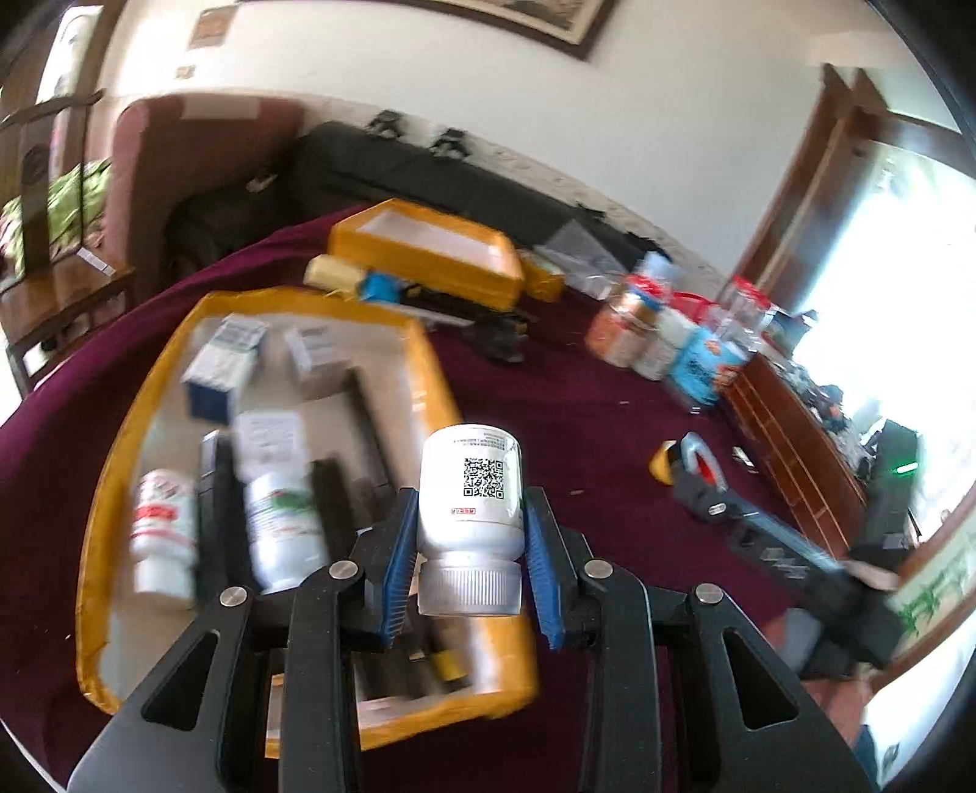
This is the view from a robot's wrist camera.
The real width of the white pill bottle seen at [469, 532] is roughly 3.0 centimetres.
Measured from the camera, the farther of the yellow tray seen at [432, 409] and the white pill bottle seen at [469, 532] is the yellow tray.
